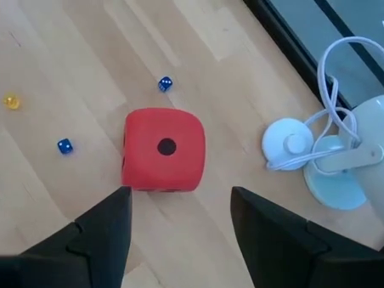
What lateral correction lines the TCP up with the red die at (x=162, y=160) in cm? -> 0.7cm left
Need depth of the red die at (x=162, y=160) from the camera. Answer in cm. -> Approx. 26.4cm
